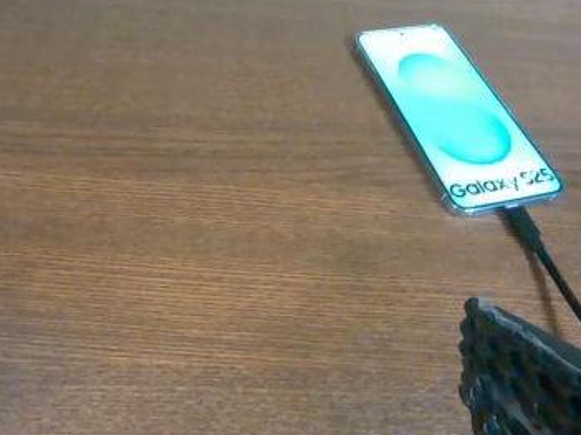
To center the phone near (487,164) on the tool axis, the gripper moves 15.6cm to the right and 7.1cm down.
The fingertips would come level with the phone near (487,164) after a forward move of 19.9cm.
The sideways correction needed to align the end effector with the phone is 15.6cm to the right.
